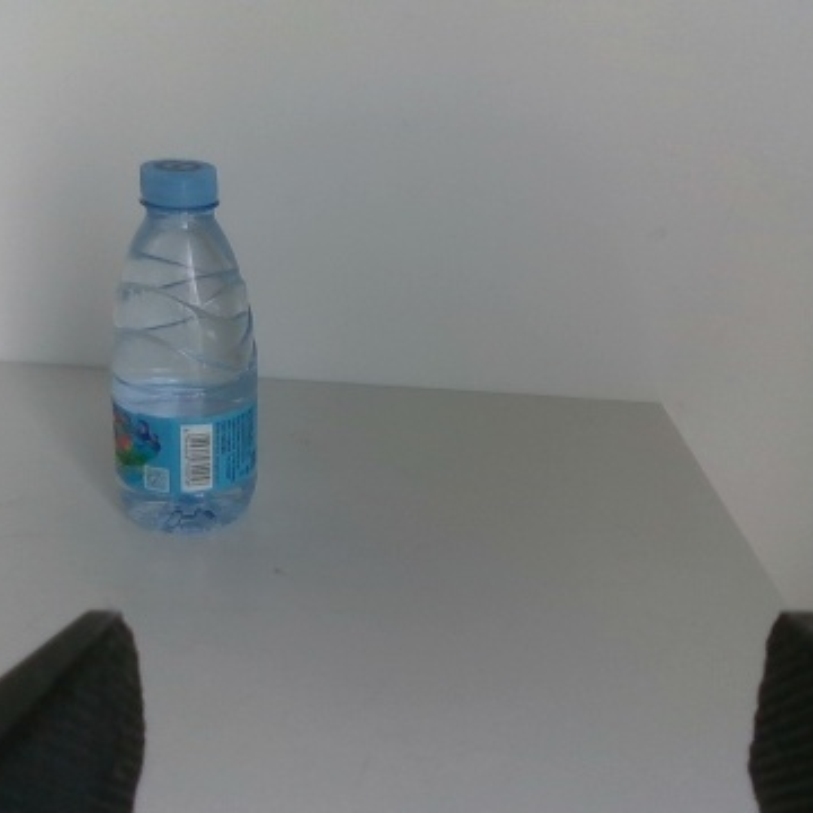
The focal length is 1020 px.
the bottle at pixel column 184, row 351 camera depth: 18.2 inches
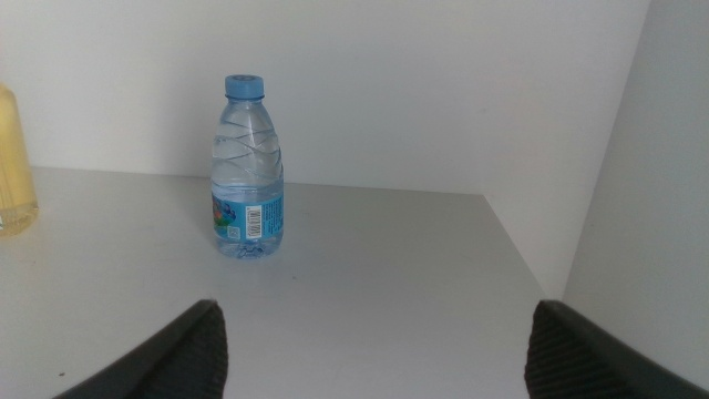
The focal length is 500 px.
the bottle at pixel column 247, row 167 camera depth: 18.0 inches
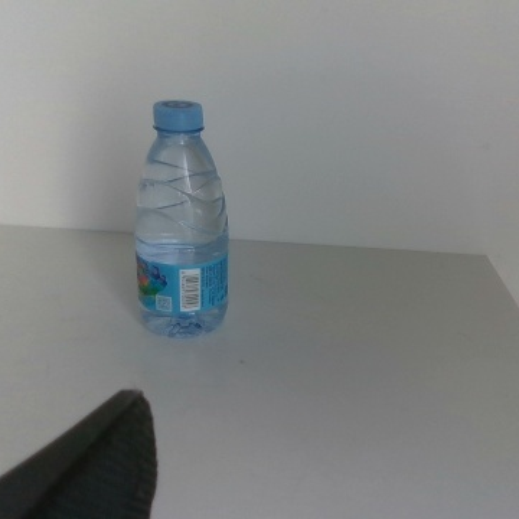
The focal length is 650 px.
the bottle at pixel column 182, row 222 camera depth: 18.2 inches
